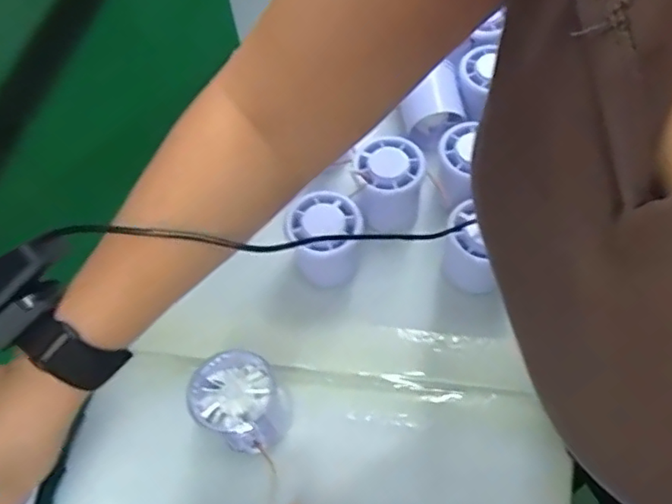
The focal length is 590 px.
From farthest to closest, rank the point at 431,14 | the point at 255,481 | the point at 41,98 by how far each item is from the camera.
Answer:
the point at 41,98
the point at 255,481
the point at 431,14

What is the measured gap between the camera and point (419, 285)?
0.465 m

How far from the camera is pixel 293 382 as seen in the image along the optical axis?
43.5 centimetres

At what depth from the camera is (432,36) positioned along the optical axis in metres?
0.259

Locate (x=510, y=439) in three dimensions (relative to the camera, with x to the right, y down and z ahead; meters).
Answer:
(0.123, 0.132, 0.403)

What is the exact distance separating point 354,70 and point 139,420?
0.298 meters

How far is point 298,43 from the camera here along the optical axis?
0.895 feet

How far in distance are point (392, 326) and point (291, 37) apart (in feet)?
0.807

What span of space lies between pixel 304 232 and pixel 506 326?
168 millimetres

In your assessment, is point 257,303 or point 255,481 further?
point 257,303

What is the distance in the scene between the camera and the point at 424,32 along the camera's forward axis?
258 millimetres

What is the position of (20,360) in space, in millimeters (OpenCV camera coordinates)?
(-175, 61, 339)

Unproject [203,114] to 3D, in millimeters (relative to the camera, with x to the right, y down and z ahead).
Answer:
(-63, -65, 293)

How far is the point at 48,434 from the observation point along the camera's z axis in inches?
13.38

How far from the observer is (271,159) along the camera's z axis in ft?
0.961

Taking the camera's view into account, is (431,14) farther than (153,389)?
No

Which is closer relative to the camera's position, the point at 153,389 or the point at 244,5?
the point at 153,389

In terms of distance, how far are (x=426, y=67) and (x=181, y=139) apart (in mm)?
124

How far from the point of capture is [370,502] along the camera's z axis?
15.68 inches

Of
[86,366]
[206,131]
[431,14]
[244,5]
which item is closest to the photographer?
[431,14]

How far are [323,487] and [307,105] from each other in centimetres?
26.3

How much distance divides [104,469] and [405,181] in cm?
30.0

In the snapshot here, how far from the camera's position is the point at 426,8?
25.0 centimetres
